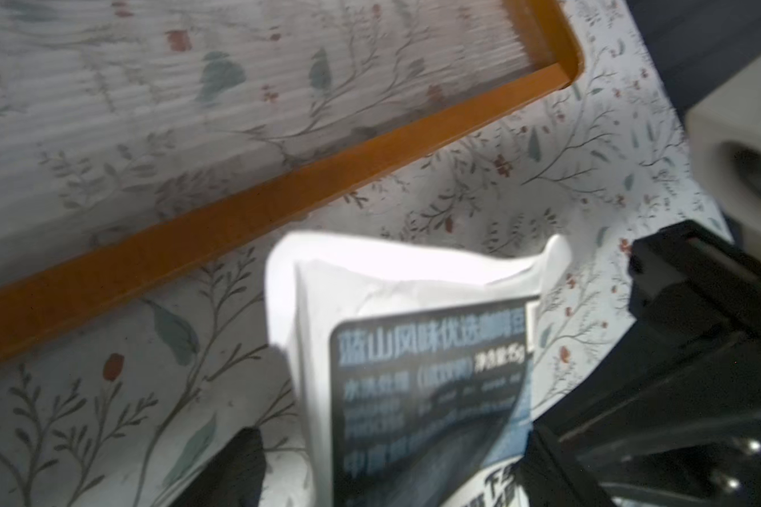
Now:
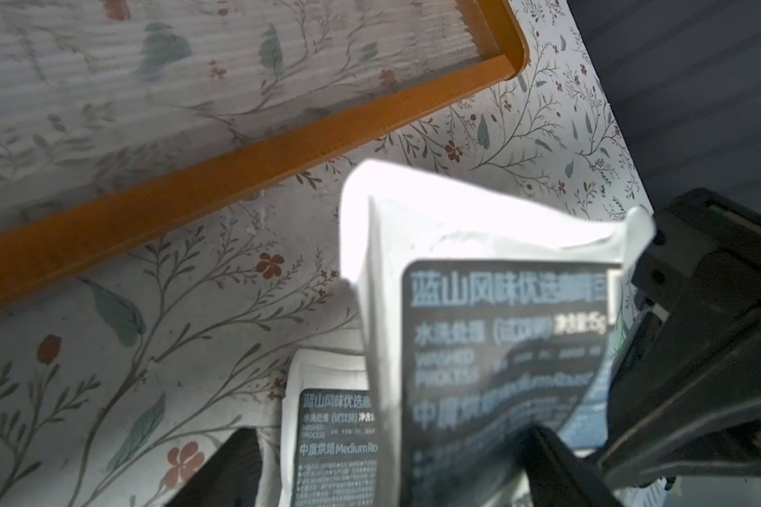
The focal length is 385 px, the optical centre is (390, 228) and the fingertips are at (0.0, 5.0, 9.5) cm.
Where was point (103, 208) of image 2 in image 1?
[163, 233]
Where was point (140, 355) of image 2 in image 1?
[194, 374]
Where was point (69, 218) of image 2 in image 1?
[132, 243]
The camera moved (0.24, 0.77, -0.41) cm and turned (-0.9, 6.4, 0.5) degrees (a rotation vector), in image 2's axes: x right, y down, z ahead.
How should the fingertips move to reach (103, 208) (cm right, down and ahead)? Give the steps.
Same point in image 1: (163, 233)
Lens distortion: small, but non-square pixels can throw off triangulation
Estimated depth ≈ 14.4 cm
Right of the camera = (x - centre x) × depth / focal length = (103 - 390) × 14.4 / 385 = -10.7 cm
Down from the camera = (y - centre y) × depth / focal length = (208 - 228) × 14.4 / 385 = -0.7 cm
From the fingertips = (right, down, depth) - fingertips = (-10.7, -0.7, 14.4) - (0.0, 5.0, 9.5) = (-10.7, -5.7, 4.9) cm
Is that point where the fingertips would close? no
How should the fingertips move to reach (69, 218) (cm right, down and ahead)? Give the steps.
Same point in image 1: (132, 243)
Lens distortion: small, but non-square pixels can throw off triangulation
Estimated depth ≈ 13.7 cm
Right of the camera = (x - centre x) × depth / focal length = (69 - 390) × 13.7 / 385 = -11.4 cm
Down from the camera = (y - centre y) × depth / focal length = (218 - 228) × 13.7 / 385 = -0.4 cm
From the fingertips = (right, down, depth) - fingertips = (-11.4, -0.4, 13.7) - (0.0, 5.0, 9.5) = (-11.4, -5.4, 4.2) cm
Is that point where the fingertips would close? no
